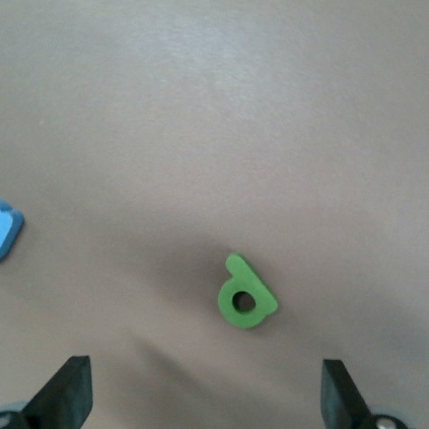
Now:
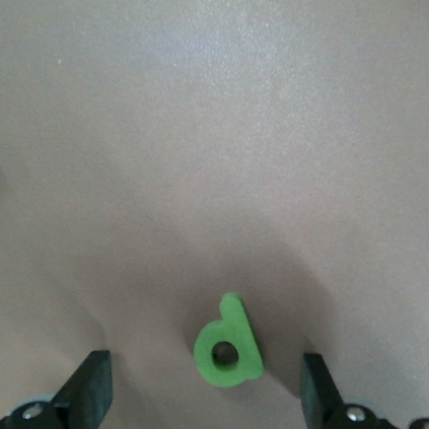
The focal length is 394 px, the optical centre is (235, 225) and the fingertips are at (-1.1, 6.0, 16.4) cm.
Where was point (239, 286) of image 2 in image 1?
[238, 246]
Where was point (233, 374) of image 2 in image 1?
[255, 314]
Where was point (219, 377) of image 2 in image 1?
[244, 320]
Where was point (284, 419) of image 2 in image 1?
[309, 339]
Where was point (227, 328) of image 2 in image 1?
[238, 280]
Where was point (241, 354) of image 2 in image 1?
[256, 297]
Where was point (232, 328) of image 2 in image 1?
[242, 279]
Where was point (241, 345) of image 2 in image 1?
[253, 290]
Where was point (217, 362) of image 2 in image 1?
[239, 309]
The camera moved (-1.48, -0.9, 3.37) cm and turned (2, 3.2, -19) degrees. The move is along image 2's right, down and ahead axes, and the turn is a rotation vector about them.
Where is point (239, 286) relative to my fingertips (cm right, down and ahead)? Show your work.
In image 1: (238, 246)
Lens distortion: small
Corrected for the turn = (238, 246) rotated by (-2, -3.2, 19) degrees = (207, 256)
Shift in x = 207 - 239 = -32 px
Pixels from centre = 207 - 235 = -28 px
Depth = (focal length * move right - pixels from centre * move ahead) / shift = (394 * (-1.48) - (-28) * 3.37) / (-32) = (-583.12 - (-94.36)) / (-32) = -488.76 / (-32) = 15.3 cm
Right of the camera = (x - centre x) * depth / focal length = (239 - 235) * 15.3 / 394 = 0.2 cm
Down from the camera = (y - centre y) * depth / focal length = (286 - 225) * 15.3 / 394 = 2.4 cm
Offset = (right, down, depth) - fingertips = (0.2, 2.4, 15.3) - (-1.1, 6.0, 16.4) = (1.3, -3.6, -1.1) cm
Is that point where the fingertips would close? no
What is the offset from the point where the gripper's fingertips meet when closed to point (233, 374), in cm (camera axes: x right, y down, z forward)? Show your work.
In image 1: (255, 314)
Lens distortion: small
Corrected for the turn = (255, 314) rotated by (-2, -3.2, 19) degrees = (201, 326)
Shift in y = 326 - 374 = -48 px
Pixels from centre = 326 - 225 = 101 px
Depth = (focal length * move down - pixels from centre * move ahead) / shift = (394 * (-0.9) - 101 * 3.37) / (-48) = (-354.6 - 340.37) / (-48) = -694.97 / (-48) = 14.5 cm
Right of the camera = (x - centre x) * depth / focal length = (233 - 235) * 14.5 / 394 = -0.1 cm
Down from the camera = (y - centre y) * depth / focal length = (374 - 225) * 14.5 / 394 = 5.5 cm
Offset = (right, down, depth) - fingertips = (-0.1, 5.5, 14.5) - (-1.1, 6.0, 16.4) = (1.0, -0.5, -1.9) cm
Is that point where the fingertips would close? yes
